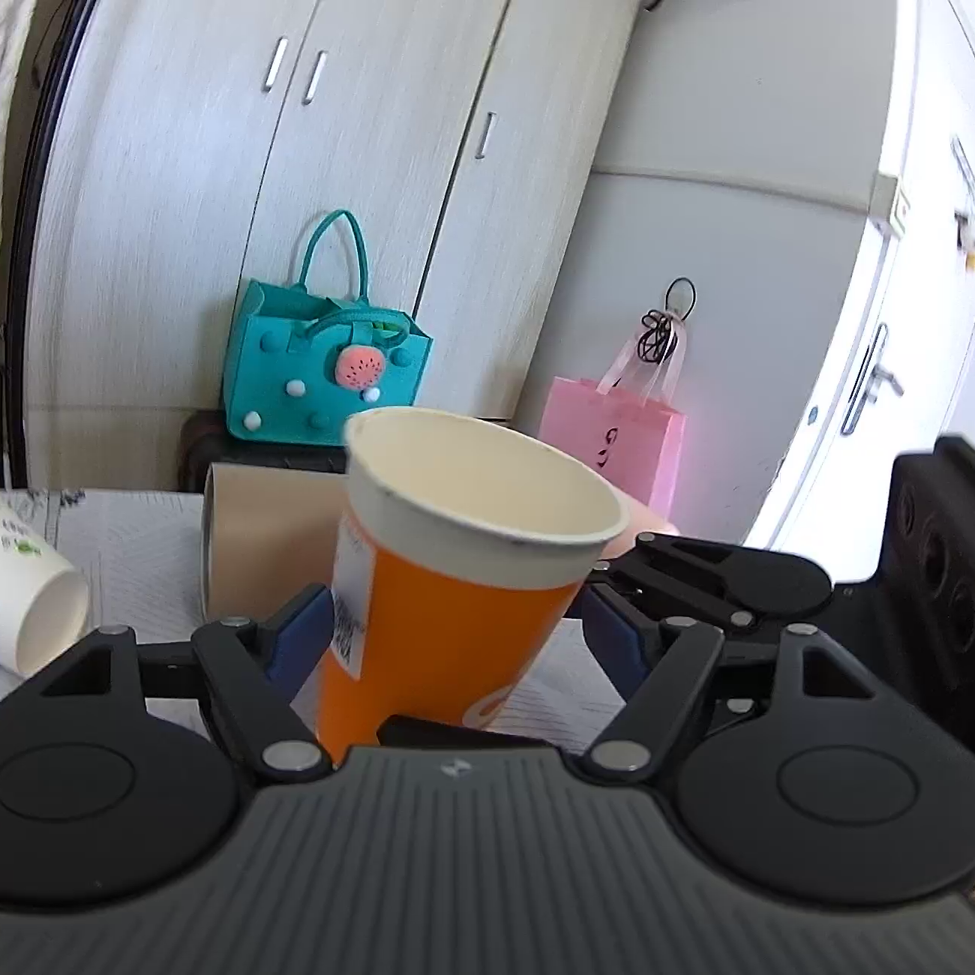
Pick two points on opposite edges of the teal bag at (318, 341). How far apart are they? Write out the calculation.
True size: about 26.5 cm
Edge pixels: (222, 404), (374, 306)
Size in pixels = sqrt((374 - 222)^2 + (404 - 306)^2) = 181 px
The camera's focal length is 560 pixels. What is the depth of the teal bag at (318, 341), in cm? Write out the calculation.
Depth = focal length * true size / size in pixels = 560 * 26.5 / 181 = 82.0 cm
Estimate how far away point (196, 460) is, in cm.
76.9
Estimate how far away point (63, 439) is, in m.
0.779
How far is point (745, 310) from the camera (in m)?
0.863
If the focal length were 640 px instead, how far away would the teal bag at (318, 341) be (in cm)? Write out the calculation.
Depth = focal length * true size / size in pixels = 640 * 26.5 / 181 = 93.7 cm
